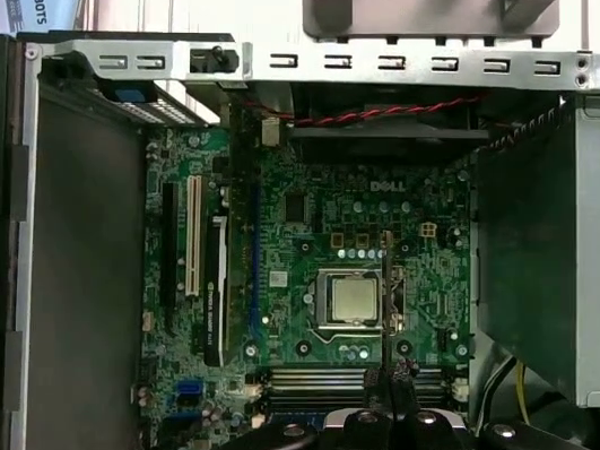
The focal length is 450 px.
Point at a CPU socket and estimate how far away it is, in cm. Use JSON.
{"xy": [347, 295], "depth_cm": 33.1}
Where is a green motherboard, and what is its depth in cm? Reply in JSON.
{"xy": [264, 249], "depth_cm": 33.6}
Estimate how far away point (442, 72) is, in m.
0.185
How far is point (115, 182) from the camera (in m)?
0.295
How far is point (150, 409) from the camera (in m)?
0.324
